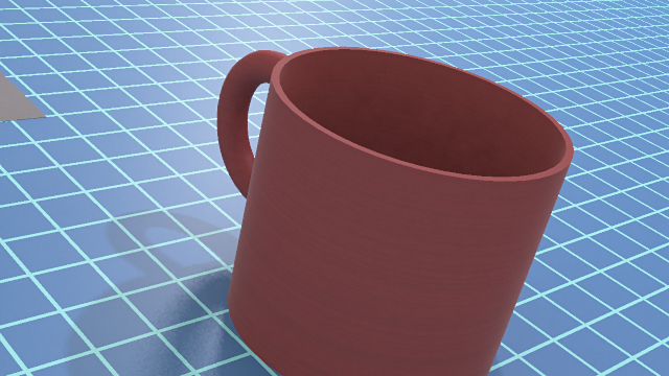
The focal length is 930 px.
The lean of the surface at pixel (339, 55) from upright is 0 degrees.
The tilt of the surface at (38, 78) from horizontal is 0 degrees.
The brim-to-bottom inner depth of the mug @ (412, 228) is 6.3 cm.
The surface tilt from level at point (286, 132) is 90 degrees.
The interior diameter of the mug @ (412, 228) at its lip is 7.6 cm.
